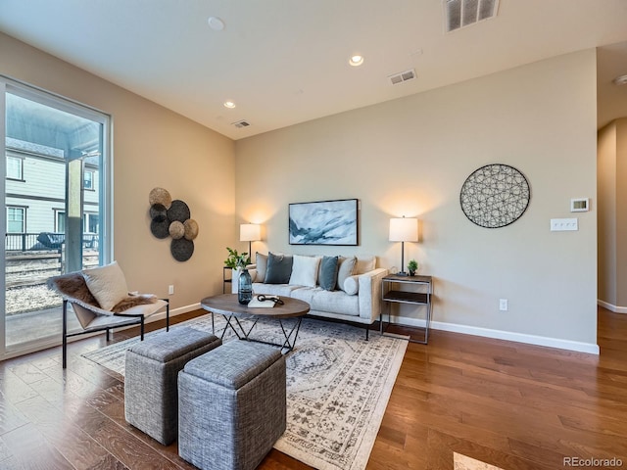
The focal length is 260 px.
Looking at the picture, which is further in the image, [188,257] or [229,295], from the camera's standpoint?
[188,257]

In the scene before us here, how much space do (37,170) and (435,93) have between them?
182 inches

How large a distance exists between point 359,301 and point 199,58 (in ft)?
10.2

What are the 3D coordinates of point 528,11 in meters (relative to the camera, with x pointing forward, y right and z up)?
(2.13, 1.76, 1.83)

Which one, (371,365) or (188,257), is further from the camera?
(188,257)

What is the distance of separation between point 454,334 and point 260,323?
2419 mm

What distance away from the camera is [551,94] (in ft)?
9.05

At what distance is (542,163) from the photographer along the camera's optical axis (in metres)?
2.79

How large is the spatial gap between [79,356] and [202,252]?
2080 millimetres

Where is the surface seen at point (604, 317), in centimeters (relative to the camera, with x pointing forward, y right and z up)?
(367, 411, -117)

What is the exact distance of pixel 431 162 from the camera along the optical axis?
10.9ft

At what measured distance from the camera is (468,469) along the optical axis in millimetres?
1302

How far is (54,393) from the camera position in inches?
75.9

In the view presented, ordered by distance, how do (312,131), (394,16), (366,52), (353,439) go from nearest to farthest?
(353,439), (394,16), (366,52), (312,131)

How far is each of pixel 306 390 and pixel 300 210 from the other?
9.12 feet

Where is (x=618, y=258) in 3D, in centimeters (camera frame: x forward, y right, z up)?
(390, 457, -34)

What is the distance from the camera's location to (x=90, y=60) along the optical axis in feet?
9.07

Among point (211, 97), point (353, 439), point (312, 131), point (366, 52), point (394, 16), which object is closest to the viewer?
point (353, 439)

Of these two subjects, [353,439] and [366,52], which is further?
[366,52]

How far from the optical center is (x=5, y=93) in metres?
2.46

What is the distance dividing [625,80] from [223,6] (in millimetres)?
4395

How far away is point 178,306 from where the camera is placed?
13.0 feet

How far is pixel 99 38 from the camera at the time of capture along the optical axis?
96.3 inches
